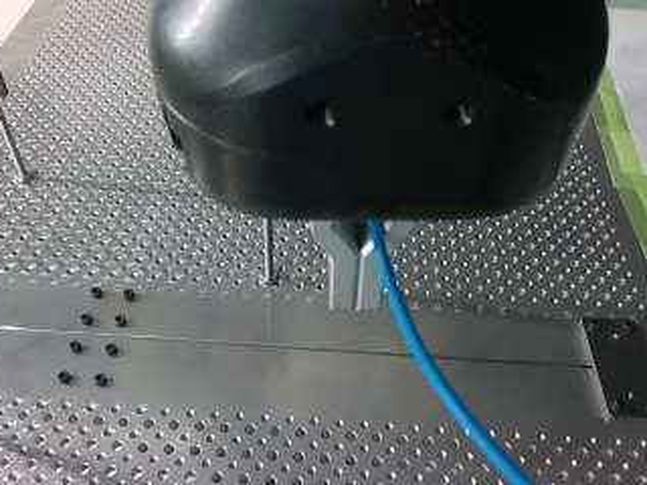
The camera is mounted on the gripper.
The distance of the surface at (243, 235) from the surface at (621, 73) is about sixty centimetres.
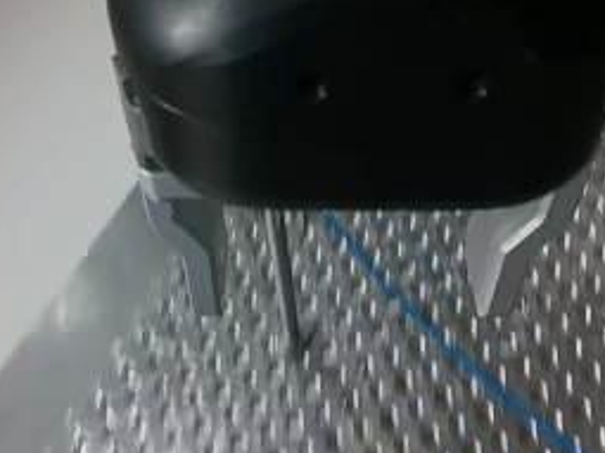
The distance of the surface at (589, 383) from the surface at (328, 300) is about thirteen centimetres.
